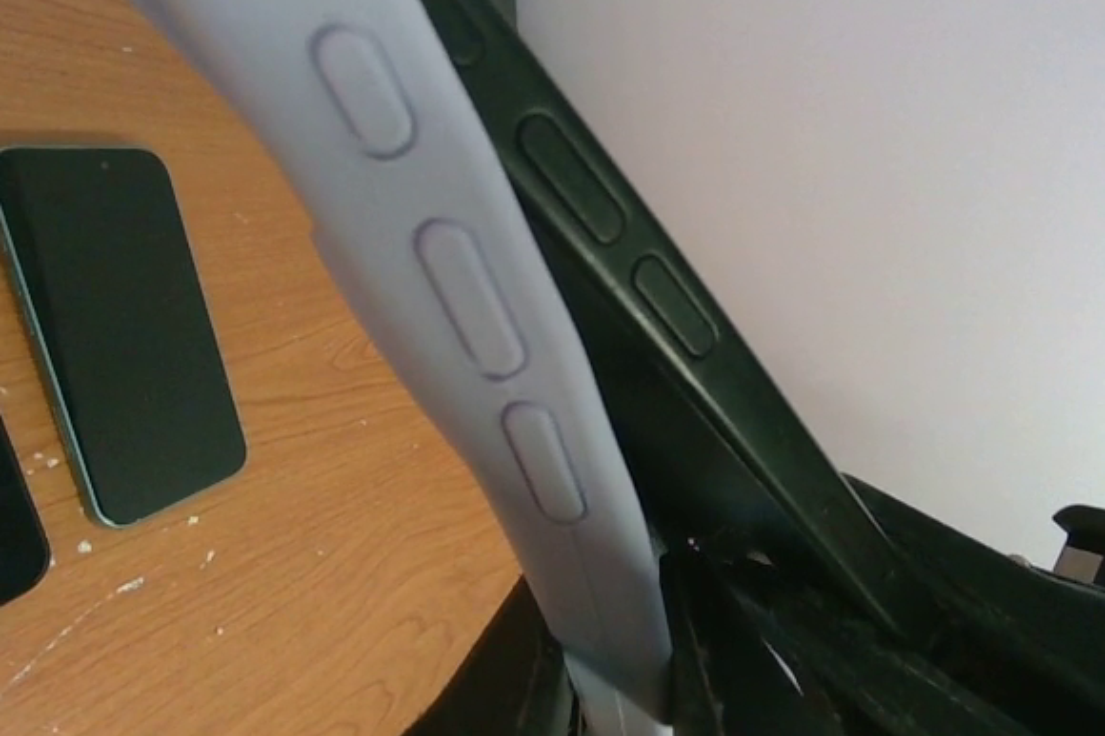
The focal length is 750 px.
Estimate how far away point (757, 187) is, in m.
0.679
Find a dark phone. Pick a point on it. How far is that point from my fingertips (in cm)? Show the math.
Where the fingertips would meet: pixel (614, 599), depth ≈ 9.5 cm
Dark phone: pixel (96, 237), depth ≈ 28.9 cm
Forward = object depth - fingertip depth = 28.9 - 9.5 = 19.4 cm
Right of the fingertips ≈ -20.0 cm
Down from the fingertips ≈ -7.0 cm
Total distance = √(forward² + right² + down²) = √(19.4² + (-20.0)² + (-7.0)²) = 28.7 cm
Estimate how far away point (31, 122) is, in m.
0.280
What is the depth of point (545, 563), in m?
0.065
